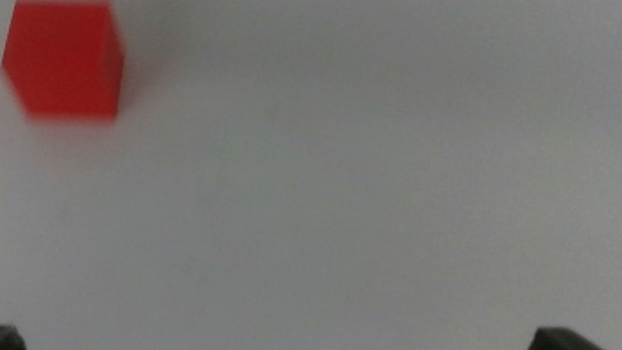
Question: Pixel (x=422, y=149) — depth, in cm? No need to be exact.
Answer: about 44 cm

Question: Let me know the depth of pixel (x=353, y=183). Measure in cm. No need to be exact.
Answer: about 43 cm

Question: Tell me how far into the scene pixel (x=483, y=231) sits, measured from the camera. Measure in cm. No need to be exact.
Answer: about 42 cm

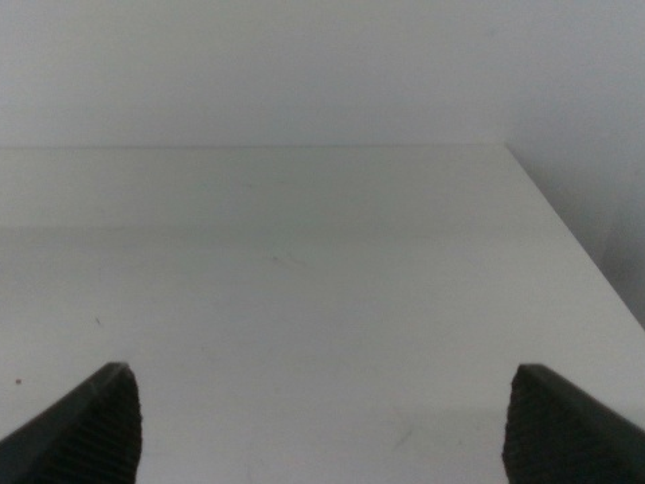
Question: Pixel (x=264, y=391) — depth, in cm? No need to be exact.
Answer: about 33 cm

Question: Let me know the depth of pixel (x=347, y=447). Measure in cm. No need to be exact.
Answer: about 30 cm

Question: Tell me how far into the scene pixel (x=257, y=226) sits, measured from the camera. Measure in cm. No need to be exact.
Answer: about 50 cm

